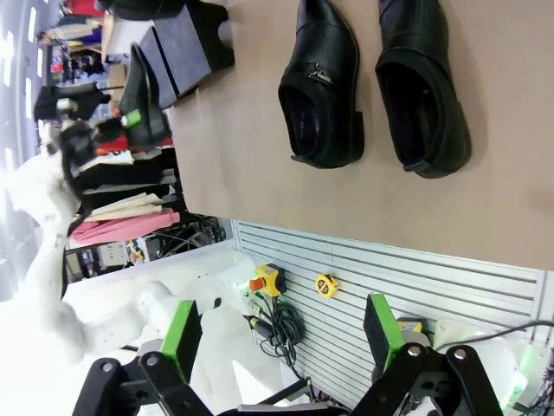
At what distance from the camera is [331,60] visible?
381mm

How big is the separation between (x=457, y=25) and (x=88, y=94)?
2092 mm

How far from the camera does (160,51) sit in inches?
29.96

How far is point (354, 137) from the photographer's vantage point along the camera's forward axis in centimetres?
41.9

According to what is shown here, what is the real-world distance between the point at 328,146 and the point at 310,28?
0.584 feet

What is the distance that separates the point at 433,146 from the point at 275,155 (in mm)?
382

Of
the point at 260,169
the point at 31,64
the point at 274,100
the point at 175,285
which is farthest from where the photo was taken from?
the point at 31,64

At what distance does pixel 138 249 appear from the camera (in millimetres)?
3333

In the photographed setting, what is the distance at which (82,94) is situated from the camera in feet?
5.47

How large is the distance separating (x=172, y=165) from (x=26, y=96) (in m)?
6.39

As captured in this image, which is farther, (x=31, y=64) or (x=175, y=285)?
(x=31, y=64)

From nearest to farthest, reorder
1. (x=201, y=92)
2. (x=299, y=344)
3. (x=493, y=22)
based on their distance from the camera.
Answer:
(x=493, y=22) < (x=201, y=92) < (x=299, y=344)

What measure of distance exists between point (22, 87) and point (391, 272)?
7911 millimetres

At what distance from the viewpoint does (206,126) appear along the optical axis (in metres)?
0.84

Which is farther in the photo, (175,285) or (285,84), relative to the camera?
(175,285)

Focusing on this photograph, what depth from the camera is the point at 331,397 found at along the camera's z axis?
2.907 feet

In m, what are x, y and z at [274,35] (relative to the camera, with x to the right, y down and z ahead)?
(-0.006, -0.330, 0.523)

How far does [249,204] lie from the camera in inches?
29.21

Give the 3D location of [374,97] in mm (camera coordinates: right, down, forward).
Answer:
(132, -157, 399)

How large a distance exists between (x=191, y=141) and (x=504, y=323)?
3.090ft

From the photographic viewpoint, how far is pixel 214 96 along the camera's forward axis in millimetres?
765

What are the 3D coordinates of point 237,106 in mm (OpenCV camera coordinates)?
(-92, -241, 685)

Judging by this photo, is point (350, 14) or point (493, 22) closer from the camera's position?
point (493, 22)
